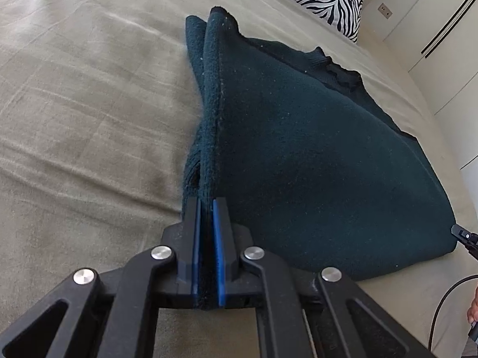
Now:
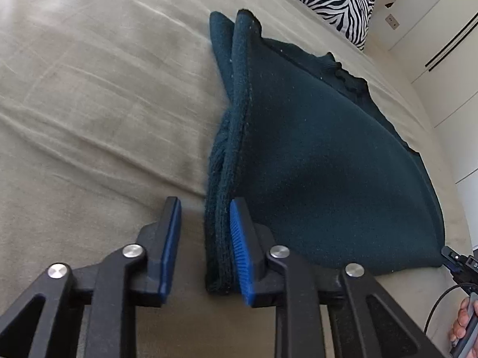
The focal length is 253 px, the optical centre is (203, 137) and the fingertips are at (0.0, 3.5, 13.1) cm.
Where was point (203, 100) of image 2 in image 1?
[176, 111]
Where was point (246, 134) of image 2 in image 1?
[220, 129]
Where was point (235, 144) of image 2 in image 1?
[210, 140]
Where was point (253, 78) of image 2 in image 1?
[225, 73]
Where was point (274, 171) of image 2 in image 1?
[254, 167]
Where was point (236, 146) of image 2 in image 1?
[212, 142]
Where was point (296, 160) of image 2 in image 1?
[277, 155]
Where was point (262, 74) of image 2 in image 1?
[237, 69]
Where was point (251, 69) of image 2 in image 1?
[223, 65]
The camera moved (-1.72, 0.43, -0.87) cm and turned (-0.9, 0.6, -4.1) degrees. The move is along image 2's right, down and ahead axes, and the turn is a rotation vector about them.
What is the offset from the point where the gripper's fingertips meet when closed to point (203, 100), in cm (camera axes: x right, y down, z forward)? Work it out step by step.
Same point in image 1: (176, 111)
Lens distortion: small
Corrected for the turn = (176, 111) rotated by (0.9, -0.6, 4.1) degrees = (175, 105)
Disparity in x = 175 - 203 = -28 px
Pixels from centre = 175 - 203 = -28 px
Depth = (focal length * move right - pixels from centre * move ahead) / disparity = (253 * (-1.72) - (-28) * (-0.87)) / (-28) = (-435.16 - 24.36) / (-28) = -459.52 / (-28) = 16.4 cm
Right of the camera = (x - centre x) * depth / focal length = (203 - 203) * 16.4 / 253 = 0.0 cm
Down from the camera = (y - centre y) * depth / focal length = (100 - 137) * 16.4 / 253 = -2.4 cm
From the fingertips = (right, down, depth) - fingertips = (0.0, -2.4, 16.4) - (0.0, 3.5, 13.1) = (0.0, -5.9, 3.3) cm
Is that point where the fingertips would close? no
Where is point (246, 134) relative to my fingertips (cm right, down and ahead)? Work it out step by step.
Same point in image 1: (220, 129)
Lens distortion: small
Corrected for the turn = (220, 129) rotated by (0.9, -0.6, 4.1) degrees = (218, 126)
Disparity in x = 218 - 246 = -28 px
Pixels from centre = 218 - 203 = 15 px
Depth = (focal length * move right - pixels from centre * move ahead) / disparity = (253 * (-1.72) - 15 * (-0.87)) / (-28) = (-435.16 - (-13.05)) / (-28) = -422.11 / (-28) = 15.1 cm
Right of the camera = (x - centre x) * depth / focal length = (246 - 203) * 15.1 / 253 = 2.6 cm
Down from the camera = (y - centre y) * depth / focal length = (134 - 137) * 15.1 / 253 = -0.2 cm
From the fingertips = (right, down, depth) - fingertips = (2.6, -0.2, 15.1) - (0.0, 3.5, 13.1) = (2.6, -3.7, 2.0) cm
Is that point where the fingertips would close? no
